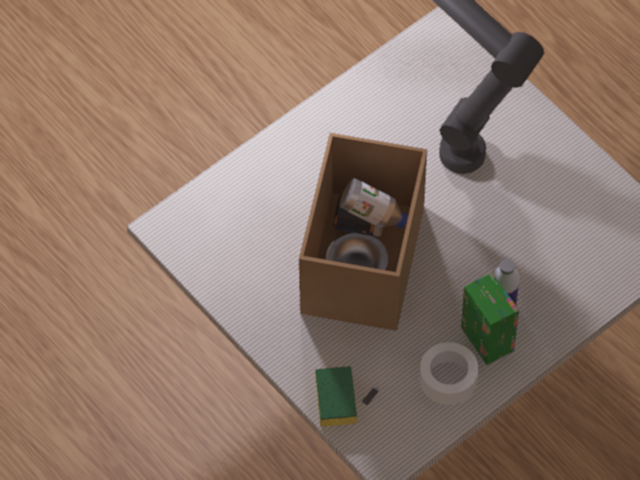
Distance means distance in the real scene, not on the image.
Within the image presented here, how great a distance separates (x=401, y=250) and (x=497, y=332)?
0.815ft

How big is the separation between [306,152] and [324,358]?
49.1cm

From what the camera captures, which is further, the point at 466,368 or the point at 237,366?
the point at 237,366

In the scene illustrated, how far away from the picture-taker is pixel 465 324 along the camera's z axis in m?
5.298

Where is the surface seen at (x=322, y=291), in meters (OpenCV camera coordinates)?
(0.005, 0.102, 5.259)

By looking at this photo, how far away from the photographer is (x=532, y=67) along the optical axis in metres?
5.132

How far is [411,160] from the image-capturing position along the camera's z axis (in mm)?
5330

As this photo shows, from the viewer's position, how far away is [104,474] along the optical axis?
5.904 meters

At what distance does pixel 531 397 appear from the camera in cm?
599.6

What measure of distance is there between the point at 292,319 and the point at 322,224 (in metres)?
0.211

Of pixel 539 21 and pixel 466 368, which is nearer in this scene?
pixel 466 368

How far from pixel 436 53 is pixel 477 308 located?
735 millimetres

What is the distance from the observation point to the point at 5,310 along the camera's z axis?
20.076 feet

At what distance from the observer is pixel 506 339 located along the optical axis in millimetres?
5242

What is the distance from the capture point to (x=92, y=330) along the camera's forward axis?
6.091 m

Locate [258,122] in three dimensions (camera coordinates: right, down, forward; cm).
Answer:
(-14.8, -28.3, 638.1)

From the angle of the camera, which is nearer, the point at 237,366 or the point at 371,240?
the point at 371,240

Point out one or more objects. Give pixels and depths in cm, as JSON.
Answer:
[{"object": "sponge", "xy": [335, 396], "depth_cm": 521.8}, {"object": "bottle", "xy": [372, 205], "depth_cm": 528.6}]
